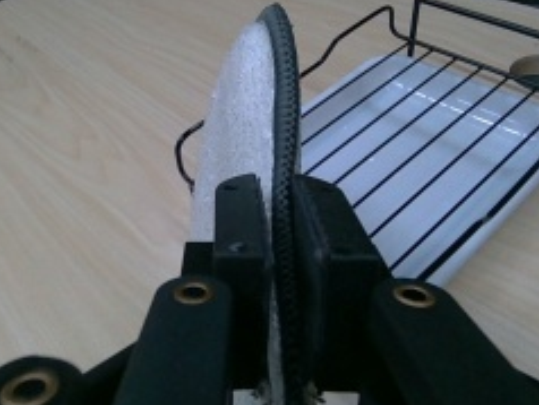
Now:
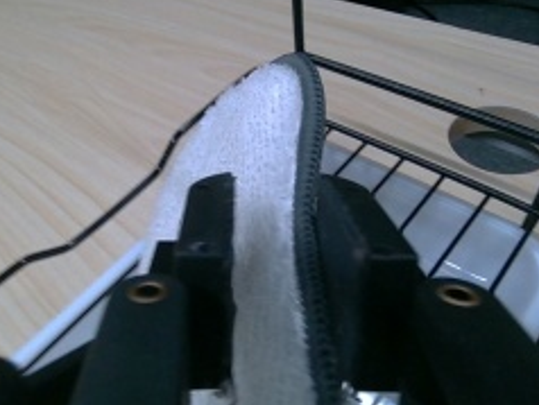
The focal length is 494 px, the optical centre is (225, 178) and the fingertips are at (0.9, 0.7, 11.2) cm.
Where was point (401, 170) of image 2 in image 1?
[478, 78]
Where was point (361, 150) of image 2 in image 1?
[451, 63]
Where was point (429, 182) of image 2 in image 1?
[498, 80]
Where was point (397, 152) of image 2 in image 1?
[477, 64]
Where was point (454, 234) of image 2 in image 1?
[509, 111]
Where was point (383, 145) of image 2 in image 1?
[468, 60]
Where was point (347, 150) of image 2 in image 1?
[441, 64]
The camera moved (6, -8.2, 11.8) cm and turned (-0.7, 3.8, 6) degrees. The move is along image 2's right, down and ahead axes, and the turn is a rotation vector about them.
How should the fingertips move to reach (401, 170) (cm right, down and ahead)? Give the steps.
Match in image 1: (478, 78)
Lens distortion: small
With the camera's turn undone = (478, 78) rotated by (0.7, -3.8, -6) degrees = (427, 51)
Disparity in y = 51 - 170 = -119 px
Pixels from centre = 51 - 178 = -127 px
Depth = (focal length * move down - pixels from centre * move ahead) / disparity = (494 * (-8.2) - (-127) * 11.8) / (-119) = (-4050.8 - (-1498.6)) / (-119) = -2552.2 / (-119) = 21.4 cm
Right of the camera = (x - centre x) * depth / focal length = (401 - 225) * 21.4 / 494 = 7.6 cm
Down from the camera = (y - centre y) * depth / focal length = (170 - 178) * 21.4 / 494 = -0.3 cm
Offset = (right, down, depth) - fingertips = (7.6, -0.3, 21.4) - (0.9, 0.7, 11.2) = (6.7, -1.0, 10.2) cm
Between the fingers? no
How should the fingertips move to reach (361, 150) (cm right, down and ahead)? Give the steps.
Match in image 1: (451, 63)
Lens distortion: small
With the camera's turn undone = (451, 63) rotated by (0.7, -3.8, -6) degrees = (400, 39)
Disparity in y = 39 - 150 = -111 px
Pixels from centre = 39 - 178 = -139 px
Depth = (focal length * move down - pixels from centre * move ahead) / disparity = (494 * (-8.2) - (-139) * 11.8) / (-111) = (-4050.8 - (-1640.2)) / (-111) = -2410.6 / (-111) = 21.7 cm
Right of the camera = (x - centre x) * depth / focal length = (361 - 225) * 21.7 / 494 = 6.0 cm
Down from the camera = (y - centre y) * depth / focal length = (150 - 178) * 21.7 / 494 = -1.2 cm
Offset = (right, down, depth) - fingertips = (6.0, -1.2, 21.7) - (0.9, 0.7, 11.2) = (5.1, -1.9, 10.5) cm
Between the fingers? no
